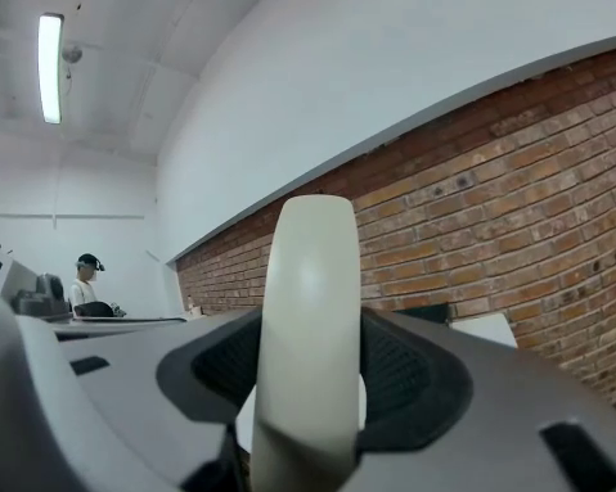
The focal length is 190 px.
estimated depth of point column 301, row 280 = 95 millimeters
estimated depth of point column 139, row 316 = 2125 millimeters
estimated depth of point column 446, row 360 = 48 millimeters
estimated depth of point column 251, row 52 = 893 millimeters
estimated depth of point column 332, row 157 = 653 millimeters
